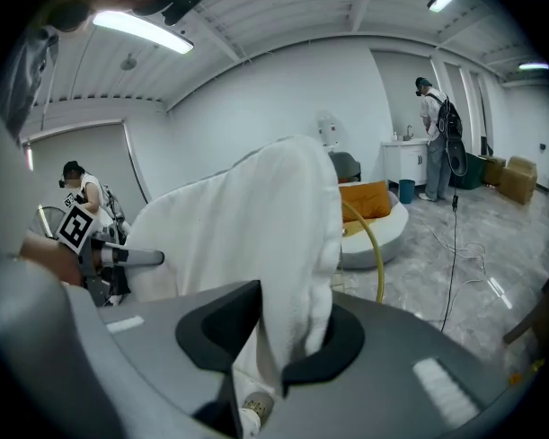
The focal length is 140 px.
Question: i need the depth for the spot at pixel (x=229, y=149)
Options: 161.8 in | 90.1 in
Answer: 90.1 in

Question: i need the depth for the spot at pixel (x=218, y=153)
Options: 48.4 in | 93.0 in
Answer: 93.0 in

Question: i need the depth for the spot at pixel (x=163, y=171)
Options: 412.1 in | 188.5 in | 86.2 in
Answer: 86.2 in

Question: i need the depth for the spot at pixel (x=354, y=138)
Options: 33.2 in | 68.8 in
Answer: 68.8 in

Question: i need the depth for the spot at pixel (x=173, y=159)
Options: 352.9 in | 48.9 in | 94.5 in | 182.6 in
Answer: 94.5 in

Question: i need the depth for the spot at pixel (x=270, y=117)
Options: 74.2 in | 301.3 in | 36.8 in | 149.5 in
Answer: 74.2 in

